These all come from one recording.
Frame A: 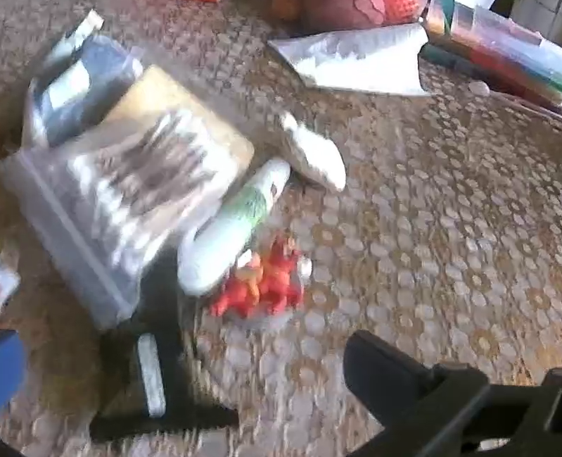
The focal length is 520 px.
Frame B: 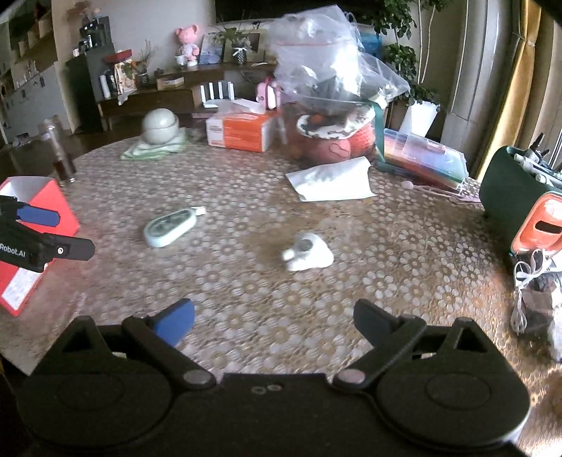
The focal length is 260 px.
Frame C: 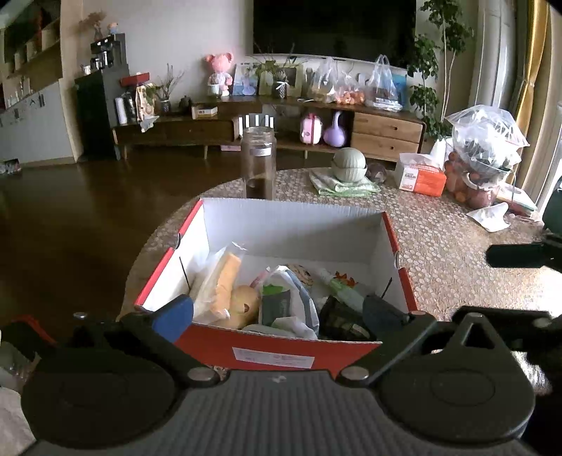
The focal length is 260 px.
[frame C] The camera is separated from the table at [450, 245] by 47.6 cm.
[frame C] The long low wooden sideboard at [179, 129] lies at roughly 188.3 cm from the camera.
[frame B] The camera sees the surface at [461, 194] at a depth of 42.9 cm.
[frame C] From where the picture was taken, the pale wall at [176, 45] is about 171.8 cm away.
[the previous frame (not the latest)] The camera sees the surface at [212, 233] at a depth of 36.4 cm.
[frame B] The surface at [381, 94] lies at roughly 36.0 cm from the camera.
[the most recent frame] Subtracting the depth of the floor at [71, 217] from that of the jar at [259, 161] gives -100.1 cm.
